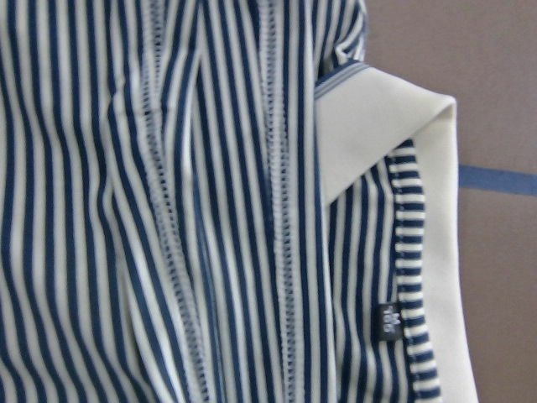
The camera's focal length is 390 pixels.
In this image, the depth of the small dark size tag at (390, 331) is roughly 15.9 cm.
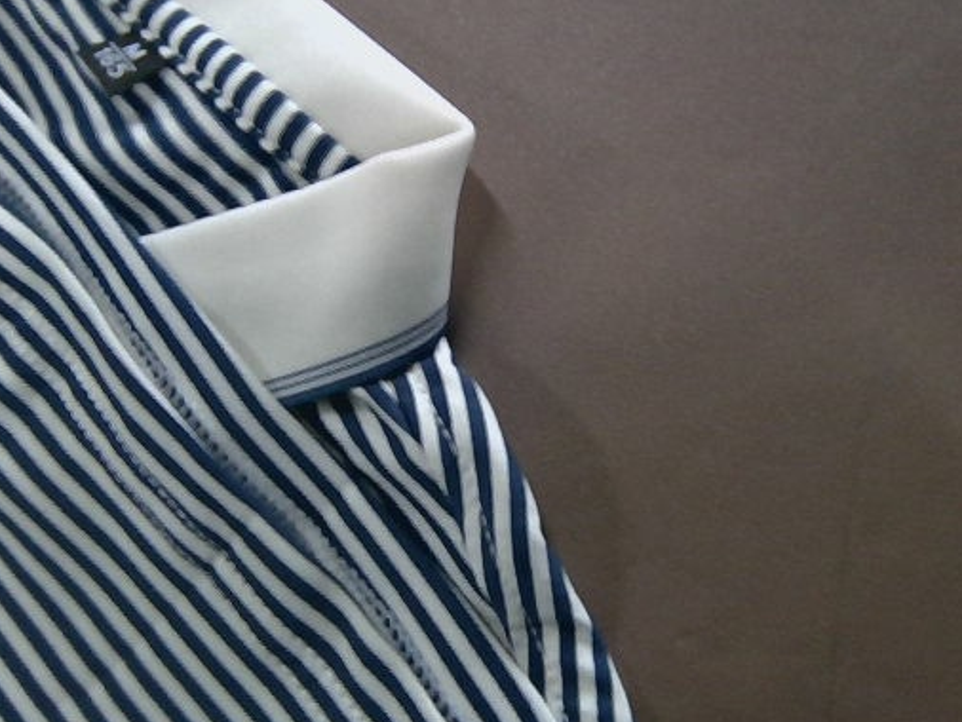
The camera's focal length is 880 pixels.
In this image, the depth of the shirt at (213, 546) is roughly 17.1 cm.
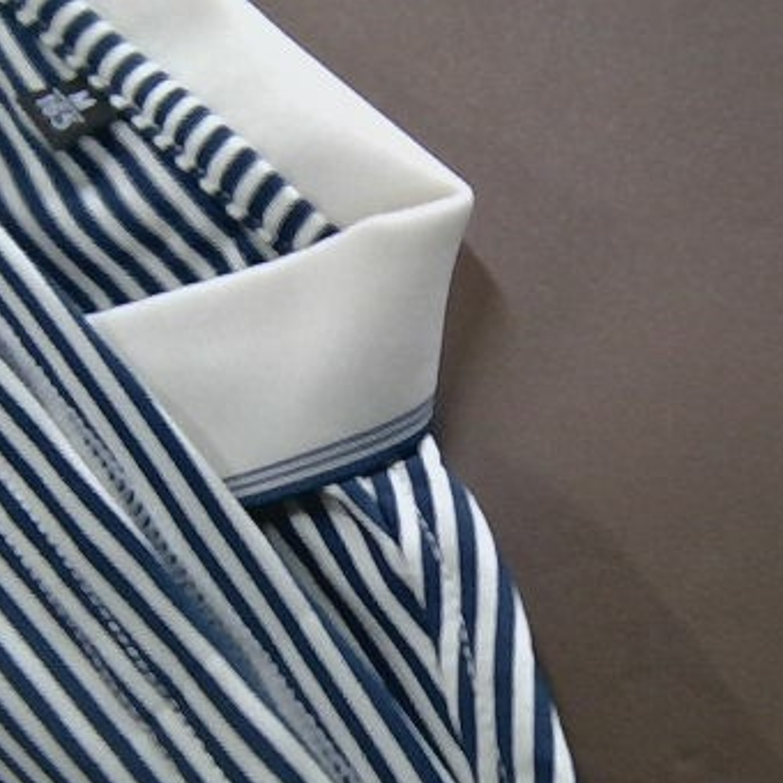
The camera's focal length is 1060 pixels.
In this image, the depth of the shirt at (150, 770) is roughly 16.7 cm.
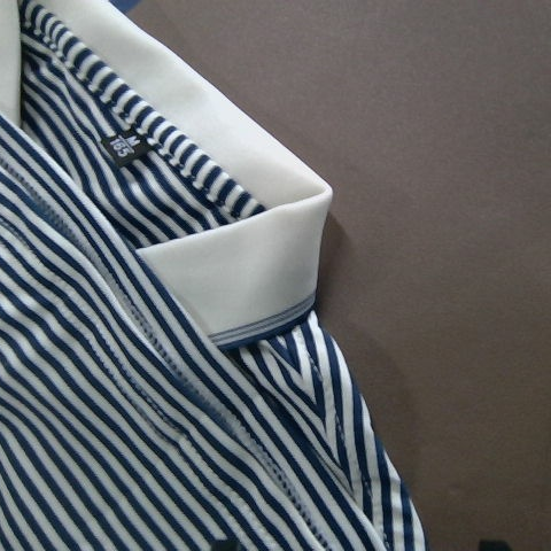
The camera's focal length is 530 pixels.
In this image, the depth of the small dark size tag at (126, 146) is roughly 19.5 cm.
